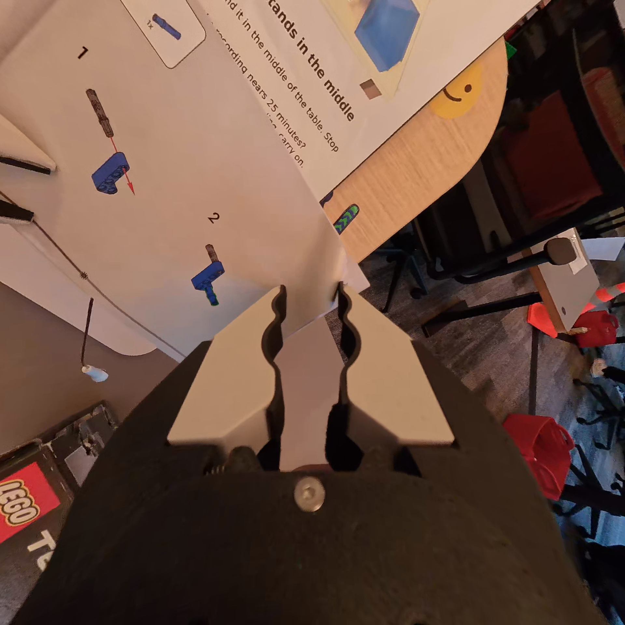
Operator: i need the depth for the spot at pixel (348, 45)
Report lengths in inches.
Robot: 4.5 in.
Operator: How do the spot at pixel (401, 246) and the spot at pixel (274, 45) compare, which is closer to the camera?
Robot: The spot at pixel (274, 45).
Operator: Between the spot at pixel (274, 45) and the spot at pixel (14, 504), how far is it (inches)?
Robot: 8.4 in.
Operator: Is the spot at pixel (109, 281) out past 13 in from the camera?
Robot: No.
